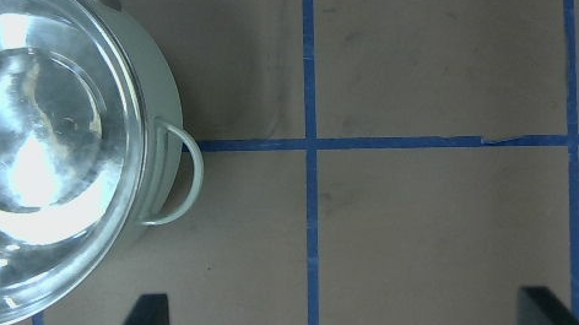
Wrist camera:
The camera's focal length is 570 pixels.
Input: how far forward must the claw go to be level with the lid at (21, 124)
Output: 0.285 m.
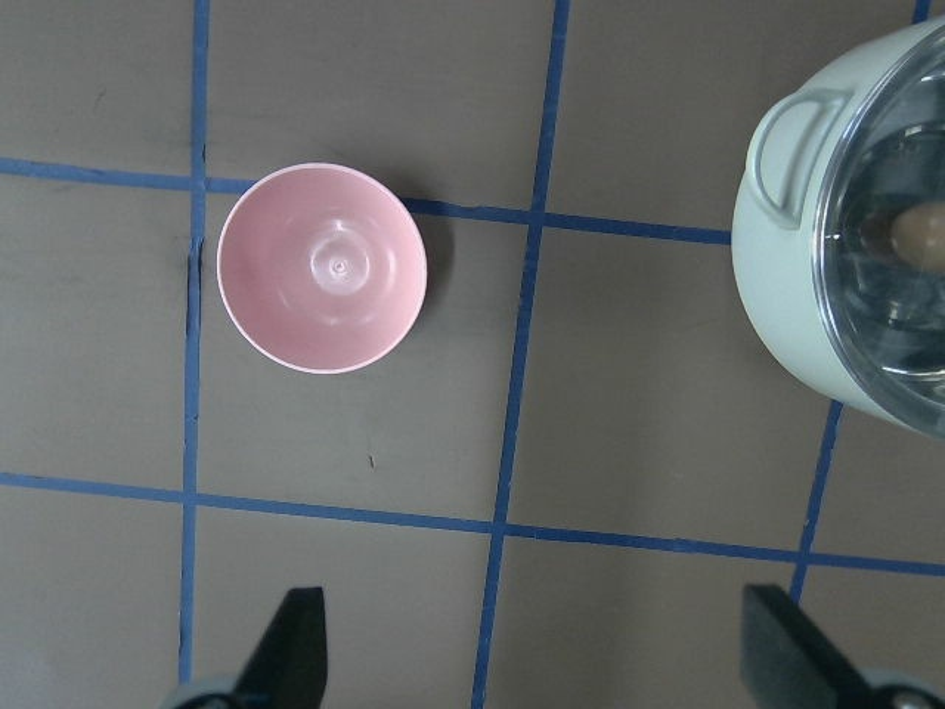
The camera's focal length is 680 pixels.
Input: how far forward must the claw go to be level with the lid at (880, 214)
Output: 0.286 m.
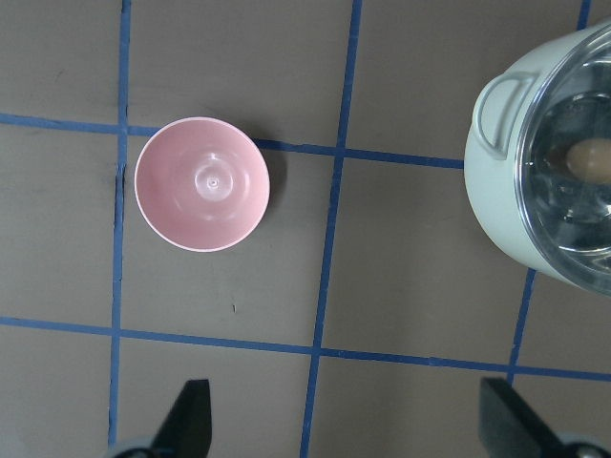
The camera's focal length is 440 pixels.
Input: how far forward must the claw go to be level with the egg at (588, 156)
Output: 0.277 m.
